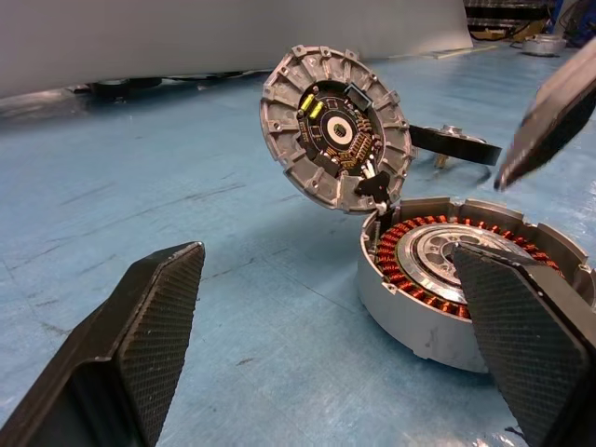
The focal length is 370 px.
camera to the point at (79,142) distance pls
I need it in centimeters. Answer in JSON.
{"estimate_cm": 36.2}
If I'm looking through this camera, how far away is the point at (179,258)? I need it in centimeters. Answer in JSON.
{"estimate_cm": 8.9}
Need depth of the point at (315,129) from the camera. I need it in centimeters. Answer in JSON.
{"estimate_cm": 18.6}
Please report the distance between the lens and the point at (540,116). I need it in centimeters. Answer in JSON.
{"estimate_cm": 12.3}
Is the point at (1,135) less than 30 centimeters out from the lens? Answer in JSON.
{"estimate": false}
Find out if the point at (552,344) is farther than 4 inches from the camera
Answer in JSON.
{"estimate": false}
